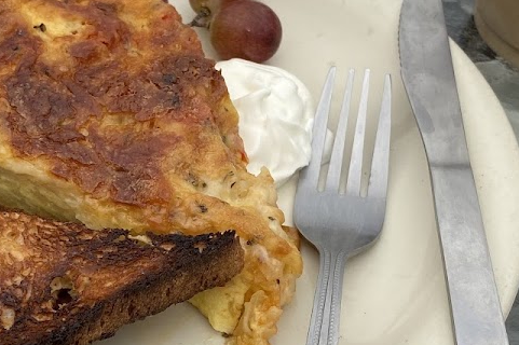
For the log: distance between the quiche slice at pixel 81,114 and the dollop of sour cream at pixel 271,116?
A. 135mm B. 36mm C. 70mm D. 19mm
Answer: C. 70mm
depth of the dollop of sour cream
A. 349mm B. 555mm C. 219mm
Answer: B. 555mm
